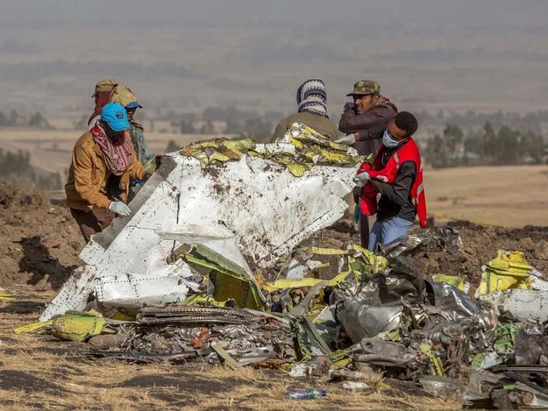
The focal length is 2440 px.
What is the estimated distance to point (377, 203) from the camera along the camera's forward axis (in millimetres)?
20421

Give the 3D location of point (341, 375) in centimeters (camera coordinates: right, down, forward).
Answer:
(43, 109, 1570)

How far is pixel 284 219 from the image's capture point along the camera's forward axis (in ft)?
67.6

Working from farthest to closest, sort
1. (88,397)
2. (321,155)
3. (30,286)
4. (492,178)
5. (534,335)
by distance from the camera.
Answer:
(492,178) → (30,286) → (321,155) → (534,335) → (88,397)

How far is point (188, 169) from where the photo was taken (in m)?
19.8

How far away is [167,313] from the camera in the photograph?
1742cm

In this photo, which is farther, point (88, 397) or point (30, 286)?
point (30, 286)

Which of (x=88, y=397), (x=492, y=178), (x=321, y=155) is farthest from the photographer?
(x=492, y=178)

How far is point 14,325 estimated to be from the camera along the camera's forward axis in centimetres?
1988

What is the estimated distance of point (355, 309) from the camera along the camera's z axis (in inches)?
672

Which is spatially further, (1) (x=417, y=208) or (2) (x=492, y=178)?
(2) (x=492, y=178)

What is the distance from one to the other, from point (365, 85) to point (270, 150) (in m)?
2.77

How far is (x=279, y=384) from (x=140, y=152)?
7911 mm

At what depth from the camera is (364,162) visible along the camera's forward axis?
21046mm

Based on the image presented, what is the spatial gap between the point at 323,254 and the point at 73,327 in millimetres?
2766

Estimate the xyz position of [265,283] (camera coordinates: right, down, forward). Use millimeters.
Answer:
(-72, 643, 20125)

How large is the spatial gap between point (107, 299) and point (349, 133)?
204 inches

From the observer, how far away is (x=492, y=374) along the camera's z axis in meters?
15.9

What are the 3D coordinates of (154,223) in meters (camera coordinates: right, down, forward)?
(-0.95, 0.15, 19.53)

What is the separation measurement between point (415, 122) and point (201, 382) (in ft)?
15.5

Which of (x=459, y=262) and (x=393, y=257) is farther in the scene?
(x=459, y=262)

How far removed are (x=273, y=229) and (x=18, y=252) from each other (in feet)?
25.1

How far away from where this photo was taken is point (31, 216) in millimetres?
31080
